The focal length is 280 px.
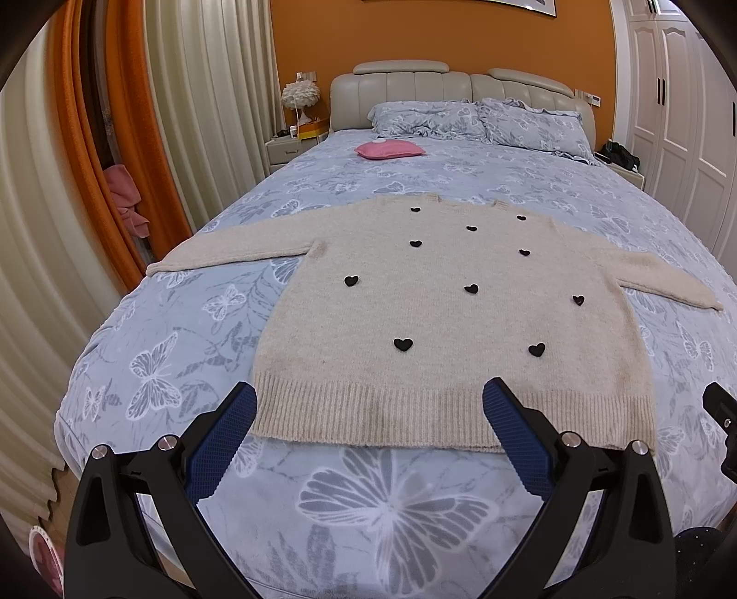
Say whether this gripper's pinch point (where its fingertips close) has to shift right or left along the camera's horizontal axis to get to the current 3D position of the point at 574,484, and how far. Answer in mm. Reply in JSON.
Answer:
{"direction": "right", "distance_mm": 51}

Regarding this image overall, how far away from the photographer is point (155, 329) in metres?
0.347

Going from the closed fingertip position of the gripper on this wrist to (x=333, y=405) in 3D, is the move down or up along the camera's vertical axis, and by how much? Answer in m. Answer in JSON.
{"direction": "down", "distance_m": 0.062}

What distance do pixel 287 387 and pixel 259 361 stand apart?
1.83 inches

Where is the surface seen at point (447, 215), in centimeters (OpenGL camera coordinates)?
(15.8, 16.6, -52.5)

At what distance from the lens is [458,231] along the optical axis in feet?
1.560

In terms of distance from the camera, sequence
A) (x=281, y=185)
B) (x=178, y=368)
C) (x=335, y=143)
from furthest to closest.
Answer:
(x=335, y=143), (x=281, y=185), (x=178, y=368)

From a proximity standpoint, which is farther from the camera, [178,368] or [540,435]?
[178,368]

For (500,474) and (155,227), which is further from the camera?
(155,227)

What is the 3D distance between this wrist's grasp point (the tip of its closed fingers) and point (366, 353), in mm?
161

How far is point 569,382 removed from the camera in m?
0.230

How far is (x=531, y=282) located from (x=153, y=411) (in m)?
0.519

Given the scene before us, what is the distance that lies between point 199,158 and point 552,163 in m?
1.712

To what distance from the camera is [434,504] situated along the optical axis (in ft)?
0.582

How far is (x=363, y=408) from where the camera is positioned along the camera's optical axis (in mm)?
247

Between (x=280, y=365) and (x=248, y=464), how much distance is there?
0.111 m

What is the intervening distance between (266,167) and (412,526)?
211.2 centimetres

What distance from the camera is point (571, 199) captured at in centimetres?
62.5

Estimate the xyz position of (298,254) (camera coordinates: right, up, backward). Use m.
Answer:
(-0.114, 0.076, -0.456)

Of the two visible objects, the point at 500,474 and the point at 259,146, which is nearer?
the point at 500,474

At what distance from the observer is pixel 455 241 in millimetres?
448

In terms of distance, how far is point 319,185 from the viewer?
2.403ft

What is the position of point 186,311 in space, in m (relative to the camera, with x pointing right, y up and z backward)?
(-0.277, -0.017, -0.373)

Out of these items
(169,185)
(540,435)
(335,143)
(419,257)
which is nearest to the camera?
(540,435)

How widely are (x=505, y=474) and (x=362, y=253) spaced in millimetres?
352

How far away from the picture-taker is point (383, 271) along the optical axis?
0.393m

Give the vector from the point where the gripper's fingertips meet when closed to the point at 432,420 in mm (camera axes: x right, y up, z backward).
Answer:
(58, -72, -101)
